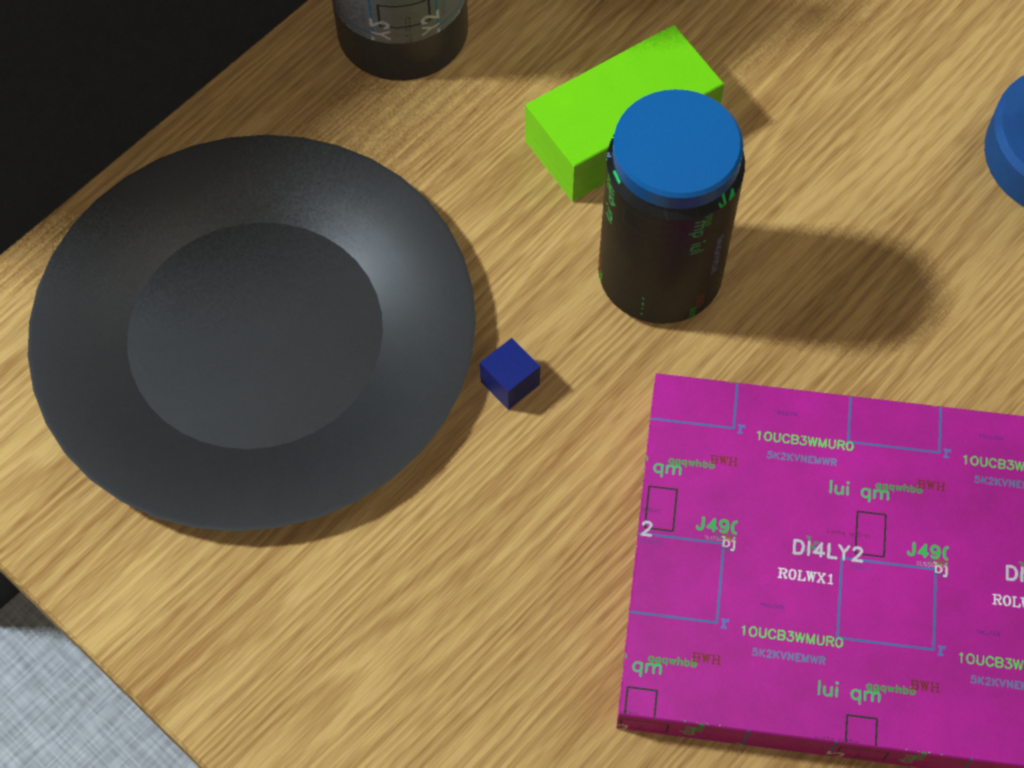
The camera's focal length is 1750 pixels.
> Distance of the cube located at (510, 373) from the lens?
Approx. 103.0 cm
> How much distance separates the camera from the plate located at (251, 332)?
Approx. 106.7 cm
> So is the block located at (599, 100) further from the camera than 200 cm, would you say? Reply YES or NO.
NO
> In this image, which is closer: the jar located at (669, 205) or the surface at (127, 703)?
The jar located at (669, 205)
